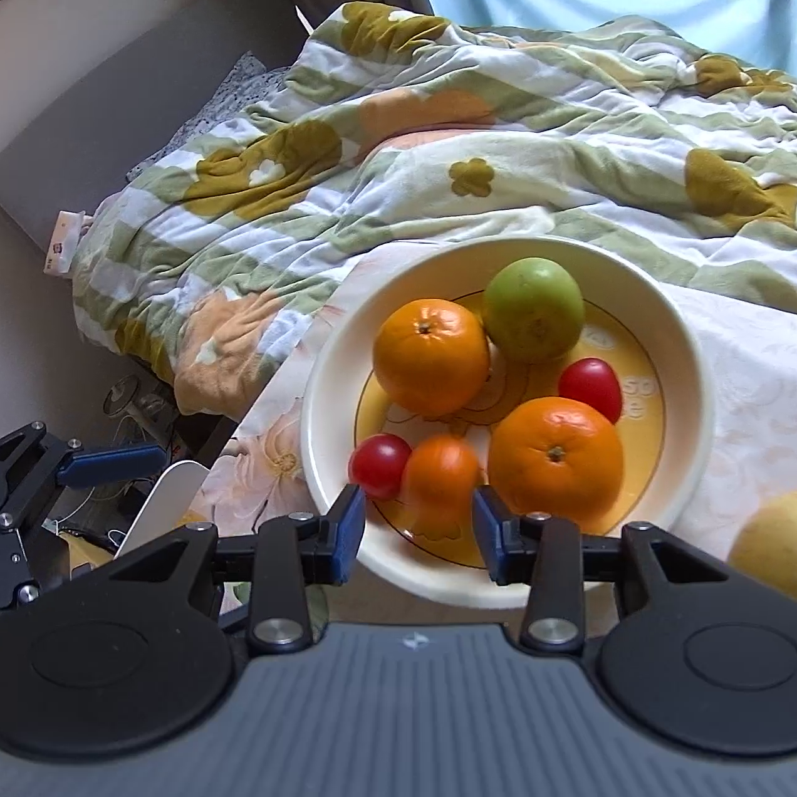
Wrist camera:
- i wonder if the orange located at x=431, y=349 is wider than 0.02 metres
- Yes.
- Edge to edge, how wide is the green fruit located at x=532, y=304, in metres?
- Approx. 0.049 metres.
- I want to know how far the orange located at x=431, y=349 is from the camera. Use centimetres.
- Approx. 20.6 centimetres.
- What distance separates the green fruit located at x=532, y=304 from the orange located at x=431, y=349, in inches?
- Approx. 2.0 inches.
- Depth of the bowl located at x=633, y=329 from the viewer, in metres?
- Approx. 0.223 metres.
